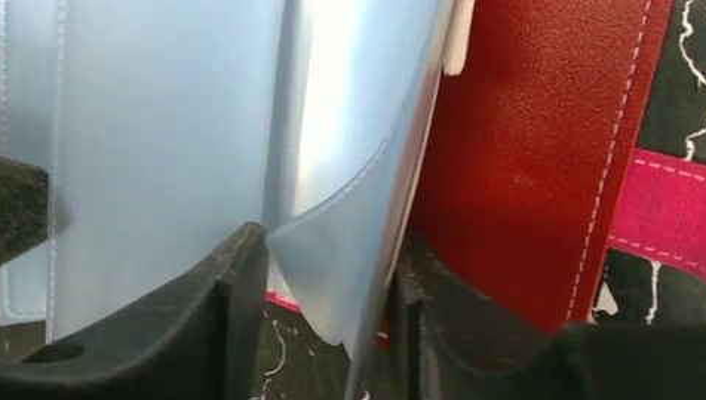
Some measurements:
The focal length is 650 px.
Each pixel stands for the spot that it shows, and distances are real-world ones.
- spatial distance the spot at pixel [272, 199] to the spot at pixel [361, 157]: 2.8 cm
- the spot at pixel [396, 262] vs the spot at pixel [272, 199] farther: the spot at pixel [272, 199]
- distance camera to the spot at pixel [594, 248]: 12.4 cm
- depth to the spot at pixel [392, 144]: 11.0 cm
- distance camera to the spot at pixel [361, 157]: 12.4 cm
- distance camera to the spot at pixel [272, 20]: 12.9 cm
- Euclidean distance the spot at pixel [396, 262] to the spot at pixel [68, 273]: 6.3 cm
